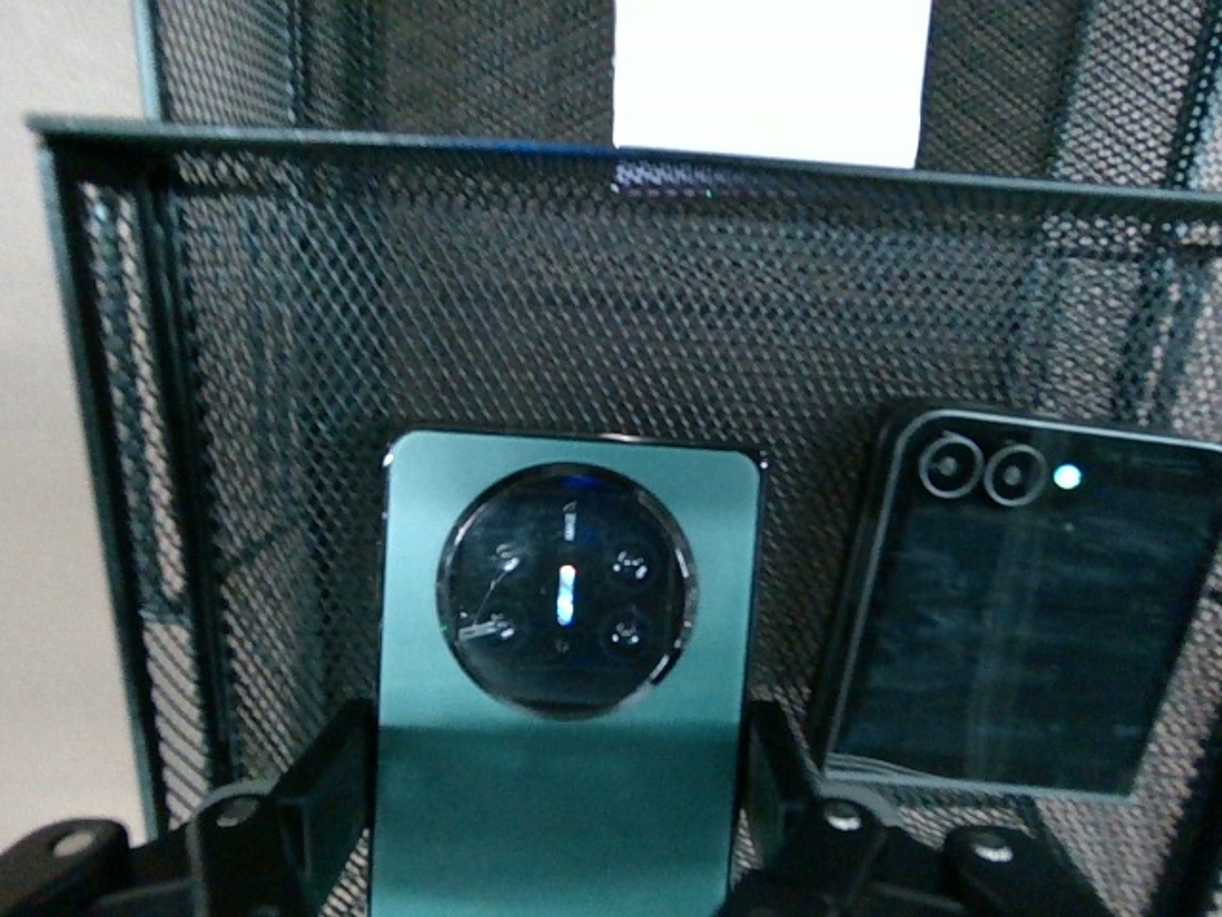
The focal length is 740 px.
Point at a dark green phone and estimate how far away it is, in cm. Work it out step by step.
Position in the image: (566, 734)
Edge pixels: (380, 672), (745, 685)
Apparent size = √((745 - 380)² + (685 - 672)²) = 365 px
Actual size ≈ 6.8 cm
Depth = focal length · actual size / apparent size = 740 · 6.8 / 365 = 13.8 cm
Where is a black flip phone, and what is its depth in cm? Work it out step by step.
Position in the image: (1022, 602)
Edge pixels: (846, 576), (1183, 639)
Apparent size = √((1183 - 846)² + (639 - 576)²) = 343 px
Actual size ≈ 7.4 cm
Depth = focal length · actual size / apparent size = 740 · 7.4 / 343 = 16.0 cm
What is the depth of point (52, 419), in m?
0.27
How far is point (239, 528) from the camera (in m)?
0.17
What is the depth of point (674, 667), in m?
0.14
